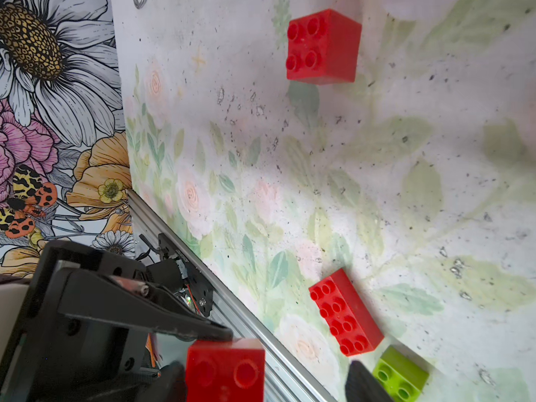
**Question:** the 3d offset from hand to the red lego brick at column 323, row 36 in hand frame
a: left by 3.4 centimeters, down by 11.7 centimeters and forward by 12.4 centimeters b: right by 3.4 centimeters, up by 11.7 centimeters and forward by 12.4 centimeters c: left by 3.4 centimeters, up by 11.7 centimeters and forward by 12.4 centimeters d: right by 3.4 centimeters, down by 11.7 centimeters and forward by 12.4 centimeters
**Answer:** b

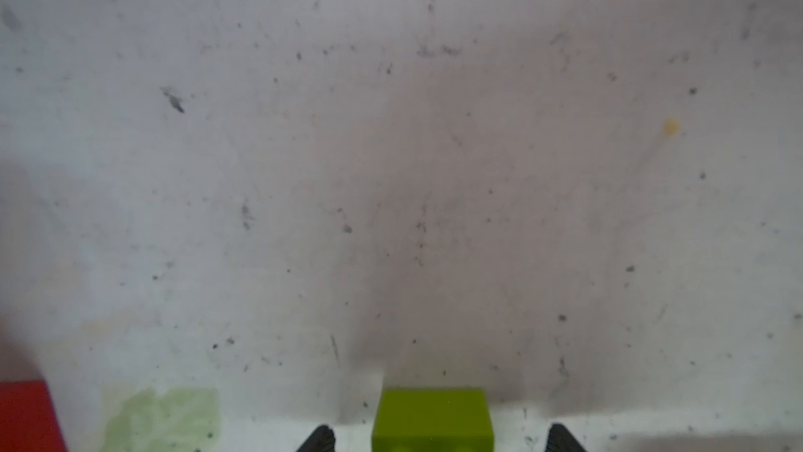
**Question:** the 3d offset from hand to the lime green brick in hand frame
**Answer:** left by 0.2 centimeters, up by 1.4 centimeters and back by 0.9 centimeters

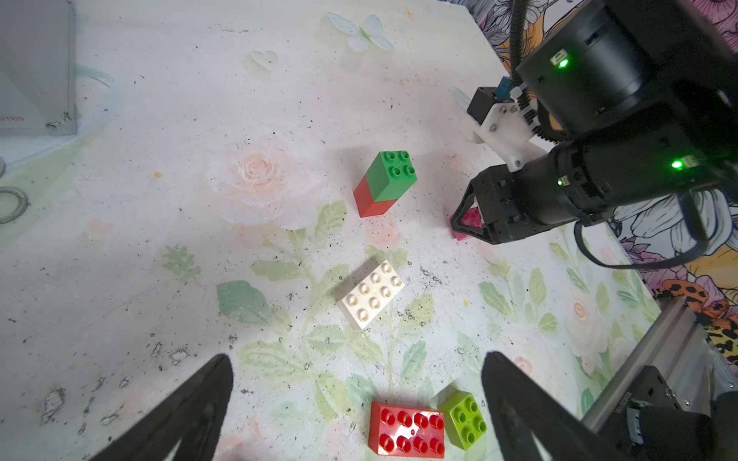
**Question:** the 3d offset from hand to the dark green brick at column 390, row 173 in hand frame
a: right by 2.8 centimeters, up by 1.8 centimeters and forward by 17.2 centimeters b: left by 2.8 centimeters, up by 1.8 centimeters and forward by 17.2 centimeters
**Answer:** a

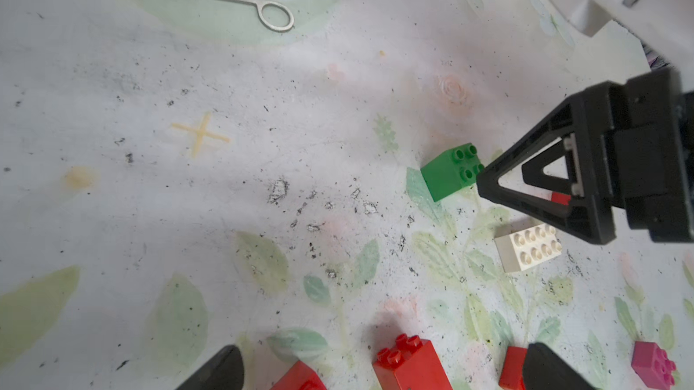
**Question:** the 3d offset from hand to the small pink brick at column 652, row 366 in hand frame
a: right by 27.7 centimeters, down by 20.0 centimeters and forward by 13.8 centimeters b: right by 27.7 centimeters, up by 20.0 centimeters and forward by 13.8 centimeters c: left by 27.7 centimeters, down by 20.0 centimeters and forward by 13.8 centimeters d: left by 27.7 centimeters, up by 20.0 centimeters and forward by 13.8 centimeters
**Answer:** a

